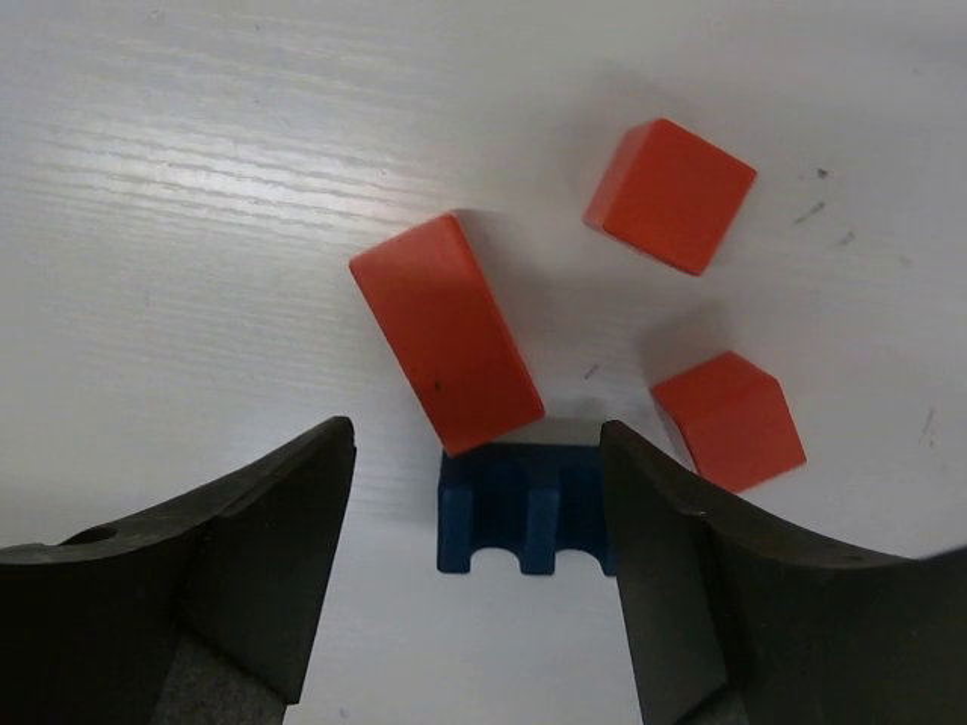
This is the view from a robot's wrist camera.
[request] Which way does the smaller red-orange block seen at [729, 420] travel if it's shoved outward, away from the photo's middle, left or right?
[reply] right
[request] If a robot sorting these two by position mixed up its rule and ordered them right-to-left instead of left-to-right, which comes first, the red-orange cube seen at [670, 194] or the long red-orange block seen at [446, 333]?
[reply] the red-orange cube
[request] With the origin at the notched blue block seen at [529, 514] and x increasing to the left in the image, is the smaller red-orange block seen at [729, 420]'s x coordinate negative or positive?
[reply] negative
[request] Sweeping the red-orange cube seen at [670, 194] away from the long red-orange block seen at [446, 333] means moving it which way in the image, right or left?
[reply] right
